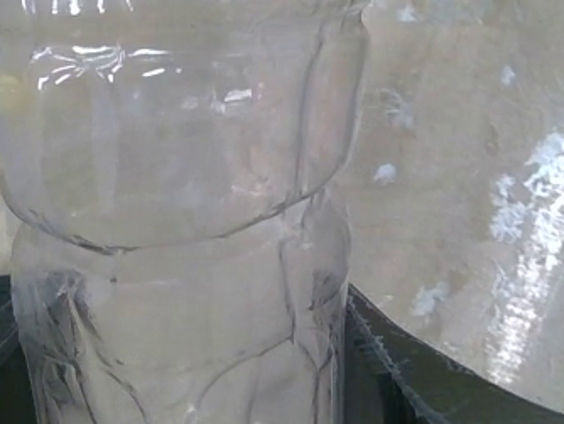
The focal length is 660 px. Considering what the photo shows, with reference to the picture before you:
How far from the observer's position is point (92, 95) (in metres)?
0.072

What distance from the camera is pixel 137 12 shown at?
70 mm

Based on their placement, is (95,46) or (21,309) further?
(21,309)

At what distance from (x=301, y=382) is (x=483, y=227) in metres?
0.217

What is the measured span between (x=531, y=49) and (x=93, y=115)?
27.3cm

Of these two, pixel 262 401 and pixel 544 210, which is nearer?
pixel 262 401

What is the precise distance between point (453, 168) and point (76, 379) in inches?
9.49

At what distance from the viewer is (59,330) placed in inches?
3.38

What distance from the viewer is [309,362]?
0.098m

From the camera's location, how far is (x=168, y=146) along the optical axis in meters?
0.075

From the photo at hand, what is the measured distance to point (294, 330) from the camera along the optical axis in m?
0.093

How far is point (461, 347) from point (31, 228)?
244 millimetres

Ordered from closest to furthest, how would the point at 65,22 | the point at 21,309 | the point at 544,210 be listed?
1. the point at 65,22
2. the point at 21,309
3. the point at 544,210

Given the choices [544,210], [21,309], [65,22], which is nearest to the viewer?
[65,22]

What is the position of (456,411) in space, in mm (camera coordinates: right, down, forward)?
(19, 22, 75)

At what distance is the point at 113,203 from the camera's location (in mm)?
76

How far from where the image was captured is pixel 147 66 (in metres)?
0.072

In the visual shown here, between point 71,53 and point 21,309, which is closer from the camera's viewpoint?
point 71,53

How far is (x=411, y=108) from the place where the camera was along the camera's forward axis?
0.306 metres

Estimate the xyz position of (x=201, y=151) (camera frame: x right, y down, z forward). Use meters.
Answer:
(-0.009, -0.007, 0.077)

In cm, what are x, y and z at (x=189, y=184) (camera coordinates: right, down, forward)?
(-1.1, -0.3, 7.8)

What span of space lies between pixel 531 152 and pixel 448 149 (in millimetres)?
35

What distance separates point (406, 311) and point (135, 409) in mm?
223
